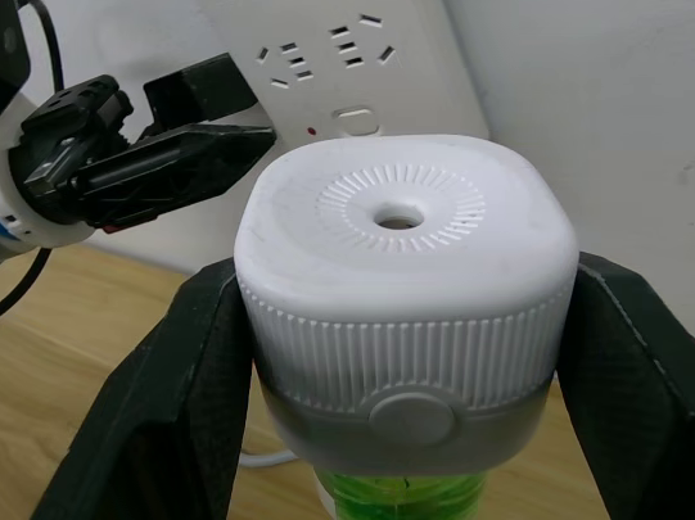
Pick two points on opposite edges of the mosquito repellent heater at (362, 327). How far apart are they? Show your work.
Actual span ≈ 4.9 cm
Endpoints: (251, 327), (563, 327)
Span in pixels = 563 - 251 = 312 px
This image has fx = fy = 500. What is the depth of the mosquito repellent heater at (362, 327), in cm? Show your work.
Distance from the camera = focal length · actual span / span in pixels = 500 · 4.9 / 312 = 7.9 cm
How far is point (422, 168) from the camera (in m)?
0.10
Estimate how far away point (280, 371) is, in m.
0.08
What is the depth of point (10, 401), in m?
0.41
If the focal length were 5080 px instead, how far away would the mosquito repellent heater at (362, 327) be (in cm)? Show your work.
Distance from the camera = focal length · actual span / span in pixels = 5080 · 4.9 / 312 = 79.8 cm
